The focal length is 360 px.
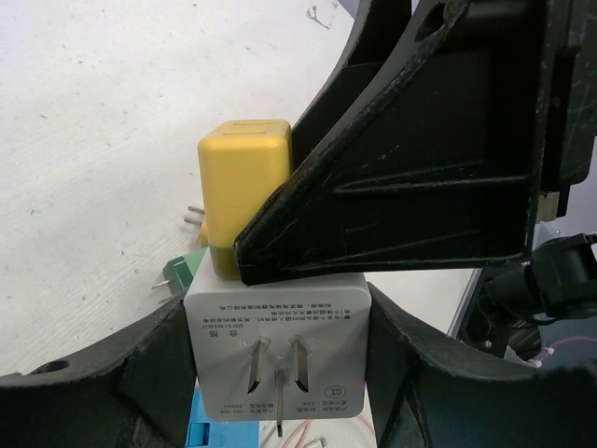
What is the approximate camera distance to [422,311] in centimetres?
43.9

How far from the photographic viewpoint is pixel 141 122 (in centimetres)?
35.0

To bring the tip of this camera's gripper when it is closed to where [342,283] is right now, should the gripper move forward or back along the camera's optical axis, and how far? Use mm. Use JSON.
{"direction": "back", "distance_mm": 36}

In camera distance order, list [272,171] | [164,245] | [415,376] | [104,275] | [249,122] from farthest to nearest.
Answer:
[164,245] > [104,275] > [249,122] > [272,171] > [415,376]

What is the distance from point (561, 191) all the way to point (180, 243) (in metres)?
0.288

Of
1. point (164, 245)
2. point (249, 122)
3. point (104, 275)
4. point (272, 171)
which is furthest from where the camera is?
point (164, 245)

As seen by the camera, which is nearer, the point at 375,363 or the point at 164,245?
the point at 375,363

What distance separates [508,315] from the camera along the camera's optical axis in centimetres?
47.7

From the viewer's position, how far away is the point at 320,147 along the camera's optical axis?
0.316ft

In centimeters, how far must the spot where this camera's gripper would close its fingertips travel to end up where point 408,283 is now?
32.8

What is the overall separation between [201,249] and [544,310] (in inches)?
15.91

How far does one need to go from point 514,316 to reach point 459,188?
46.5 centimetres

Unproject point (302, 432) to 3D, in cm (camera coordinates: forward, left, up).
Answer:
(31.1, 0.2, -17.7)

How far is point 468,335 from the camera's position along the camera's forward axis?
44.6 centimetres

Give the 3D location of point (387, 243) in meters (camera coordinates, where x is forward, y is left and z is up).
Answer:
(0.103, -0.023, -0.005)

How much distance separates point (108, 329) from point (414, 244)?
255 mm

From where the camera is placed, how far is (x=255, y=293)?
0.110m

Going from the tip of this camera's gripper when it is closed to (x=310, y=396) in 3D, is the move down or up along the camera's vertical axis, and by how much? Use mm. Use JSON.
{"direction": "down", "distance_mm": 34}

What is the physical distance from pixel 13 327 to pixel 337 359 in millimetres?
243

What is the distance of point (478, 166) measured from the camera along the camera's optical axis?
9.4 cm

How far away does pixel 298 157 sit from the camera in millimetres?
144

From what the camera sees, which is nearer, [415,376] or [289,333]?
[415,376]

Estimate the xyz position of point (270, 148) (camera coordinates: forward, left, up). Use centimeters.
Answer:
(9.7, 0.9, 2.1)

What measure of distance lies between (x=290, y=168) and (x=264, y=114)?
35.1 cm

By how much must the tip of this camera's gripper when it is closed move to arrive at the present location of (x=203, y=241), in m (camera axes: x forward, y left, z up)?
(0.171, 0.080, 0.012)

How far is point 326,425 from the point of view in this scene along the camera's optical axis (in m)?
0.324

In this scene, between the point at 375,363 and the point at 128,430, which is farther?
the point at 375,363
